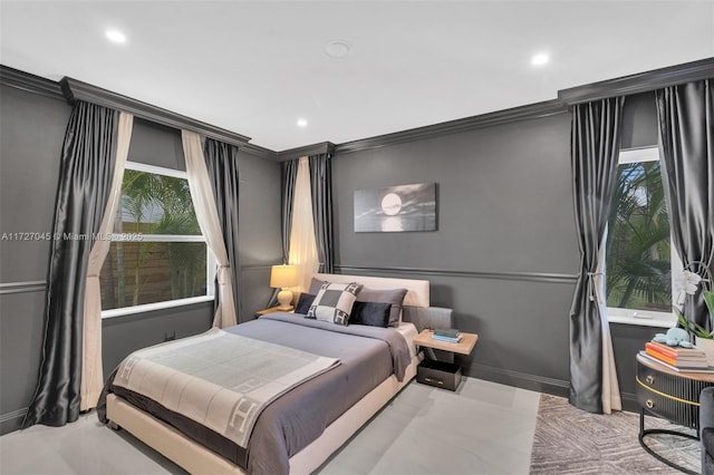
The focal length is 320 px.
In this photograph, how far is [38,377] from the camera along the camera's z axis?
2.56m

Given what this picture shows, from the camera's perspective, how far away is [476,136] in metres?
3.46

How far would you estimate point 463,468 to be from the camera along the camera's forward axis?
203 centimetres

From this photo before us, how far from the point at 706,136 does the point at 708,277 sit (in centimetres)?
104

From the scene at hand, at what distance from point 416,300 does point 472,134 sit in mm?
1915

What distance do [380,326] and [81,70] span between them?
3.28 metres

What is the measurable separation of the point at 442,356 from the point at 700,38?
3186 millimetres

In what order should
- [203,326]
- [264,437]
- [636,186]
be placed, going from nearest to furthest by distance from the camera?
[264,437]
[636,186]
[203,326]

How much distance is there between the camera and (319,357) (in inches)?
94.1

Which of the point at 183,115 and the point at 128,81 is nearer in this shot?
the point at 128,81

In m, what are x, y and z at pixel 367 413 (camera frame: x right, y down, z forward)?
(0.08, 1.34, 2.45)

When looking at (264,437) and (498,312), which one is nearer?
(264,437)

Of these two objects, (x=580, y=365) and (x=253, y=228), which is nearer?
(x=580, y=365)

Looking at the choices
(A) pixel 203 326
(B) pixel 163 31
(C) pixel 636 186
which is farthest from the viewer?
(A) pixel 203 326

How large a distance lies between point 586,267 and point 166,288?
4178 millimetres

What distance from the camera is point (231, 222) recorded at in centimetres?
395

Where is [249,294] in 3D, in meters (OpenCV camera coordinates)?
(-1.44, 0.77, 4.29)

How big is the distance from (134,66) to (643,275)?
14.7ft

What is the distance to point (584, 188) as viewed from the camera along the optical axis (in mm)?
2830

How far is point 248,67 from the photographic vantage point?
2408 millimetres

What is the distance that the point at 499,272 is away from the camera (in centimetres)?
330

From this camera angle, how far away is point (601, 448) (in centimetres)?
222

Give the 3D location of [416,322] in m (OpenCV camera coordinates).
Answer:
(0.67, 0.95, 3.58)
